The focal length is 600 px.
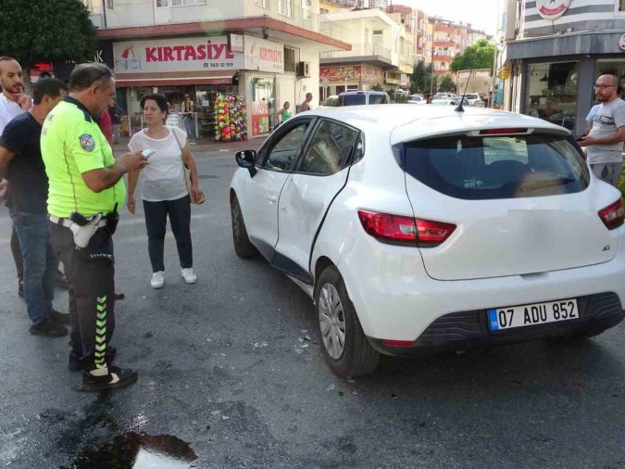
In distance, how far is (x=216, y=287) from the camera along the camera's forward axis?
535 centimetres

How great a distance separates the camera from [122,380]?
3534mm

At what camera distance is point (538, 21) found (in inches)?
846

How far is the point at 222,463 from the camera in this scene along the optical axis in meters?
2.78

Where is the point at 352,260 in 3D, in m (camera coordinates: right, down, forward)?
(0.21, 0.14, 3.26)

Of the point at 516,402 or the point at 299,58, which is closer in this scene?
the point at 516,402

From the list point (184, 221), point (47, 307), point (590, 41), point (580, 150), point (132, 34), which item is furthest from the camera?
point (132, 34)

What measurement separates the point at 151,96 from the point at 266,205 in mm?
1322

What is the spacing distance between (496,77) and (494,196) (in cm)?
4064

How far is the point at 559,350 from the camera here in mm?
3974

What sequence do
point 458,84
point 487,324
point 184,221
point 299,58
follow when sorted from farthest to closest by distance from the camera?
point 458,84 > point 299,58 > point 184,221 > point 487,324

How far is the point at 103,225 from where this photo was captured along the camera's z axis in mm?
3330

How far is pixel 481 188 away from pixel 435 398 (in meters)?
1.20

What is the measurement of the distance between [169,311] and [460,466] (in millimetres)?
2757

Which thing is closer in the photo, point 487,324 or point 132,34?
point 487,324

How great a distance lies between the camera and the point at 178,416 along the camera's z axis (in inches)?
126

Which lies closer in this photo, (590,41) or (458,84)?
(590,41)

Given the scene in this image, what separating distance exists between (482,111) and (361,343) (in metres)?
1.73

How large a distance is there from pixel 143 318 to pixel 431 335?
2.49m

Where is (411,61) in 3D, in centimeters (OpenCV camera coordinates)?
(1146, -2001, 6994)

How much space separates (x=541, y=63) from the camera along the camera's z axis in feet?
72.0

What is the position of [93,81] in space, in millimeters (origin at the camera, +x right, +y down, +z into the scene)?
(-1201, -838, 3267)

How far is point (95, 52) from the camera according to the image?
25.0m
